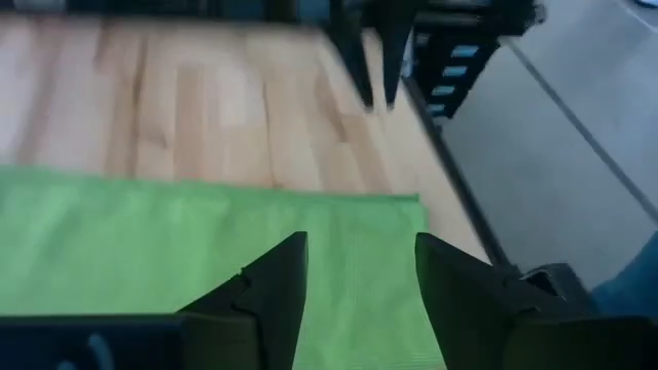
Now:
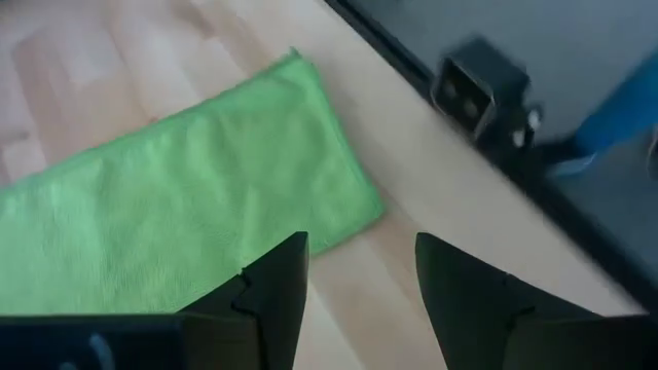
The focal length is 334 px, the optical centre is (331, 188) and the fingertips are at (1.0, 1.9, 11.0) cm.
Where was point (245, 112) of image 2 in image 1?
[362, 223]
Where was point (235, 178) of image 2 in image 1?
[339, 278]
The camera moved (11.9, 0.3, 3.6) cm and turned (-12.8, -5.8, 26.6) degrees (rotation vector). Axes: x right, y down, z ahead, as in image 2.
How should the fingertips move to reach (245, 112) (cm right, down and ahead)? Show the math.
In image 1: (362, 223)
Lens distortion: small
Without the rotation = (362, 223) rotated by (12.8, 5.8, -26.6) degrees = (391, 125)
Disparity in x = 391 − 245 = 146 px
Pixels from centre = 391 − 331 = 60 px
Depth = (focal length × move right − pixels from centre × move ahead) / disparity = (334 × 11.9 − 60 × 3.6) / 146 = (3974.6 − 216) / 146 = 3758.6 / 146 = 25.7 cm
Right of the camera = (x − centre x) × depth / focal length = (245 − 331) × 25.7 / 334 = -6.6 cm
Down from the camera = (y − centre y) × depth / focal length = (112 − 188) × 25.7 / 334 = -5.8 cm
From the fingertips = (right, down, depth) − fingertips = (-6.6, -5.8, 25.7) − (1.0, 1.9, 11.0) = (-7.6, -7.7, 14.7) cm
Between the fingers? no
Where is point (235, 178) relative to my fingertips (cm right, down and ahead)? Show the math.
In image 1: (339, 278)
Lens distortion: small
Without the rotation = (339, 278) rotated by (12.8, 5.8, -26.6) degrees = (393, 184)
Disparity in x = 393 − 235 = 158 px
Pixels from centre = 393 − 331 = 62 px
Depth = (focal length × move right − pixels from centre × move ahead) / disparity = (334 × 11.9 − 62 × 3.6) / 158 = (3974.6 − 223.2) / 158 = 3751.4 / 158 = 23.7 cm
Right of the camera = (x − centre x) × depth / focal length = (235 − 331) × 23.7 / 334 = -6.8 cm
Down from the camera = (y − centre y) × depth / focal length = (178 − 188) × 23.7 / 334 = -0.7 cm
From the fingertips = (right, down, depth) − fingertips = (-6.8, -0.7, 23.7) − (1.0, 1.9, 11.0) = (-7.8, -2.6, 12.7) cm
Between the fingers? no
